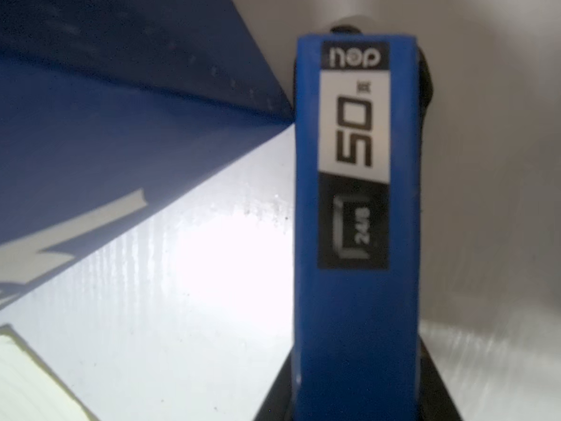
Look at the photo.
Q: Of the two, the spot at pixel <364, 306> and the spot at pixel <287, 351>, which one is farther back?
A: The spot at pixel <287, 351>.
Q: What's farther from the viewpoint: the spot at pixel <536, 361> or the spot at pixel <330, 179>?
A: The spot at pixel <536, 361>.
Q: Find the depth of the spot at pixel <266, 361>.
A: About 13.4 centimeters.
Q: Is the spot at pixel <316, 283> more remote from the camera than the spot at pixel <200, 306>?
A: No.
